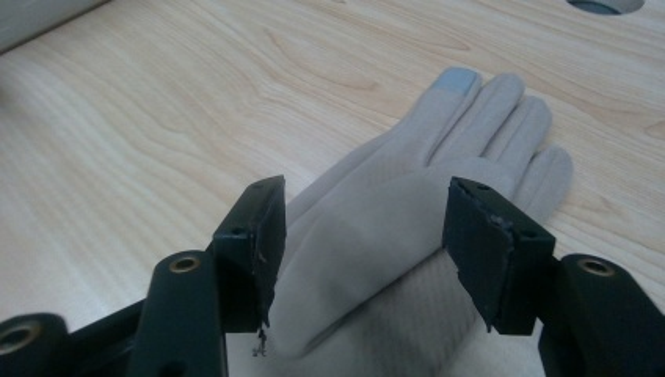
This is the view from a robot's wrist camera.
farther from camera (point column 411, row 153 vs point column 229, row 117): point column 229, row 117
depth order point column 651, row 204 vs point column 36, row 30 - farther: point column 36, row 30
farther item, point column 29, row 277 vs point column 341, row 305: point column 29, row 277
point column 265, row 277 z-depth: 7.4 cm
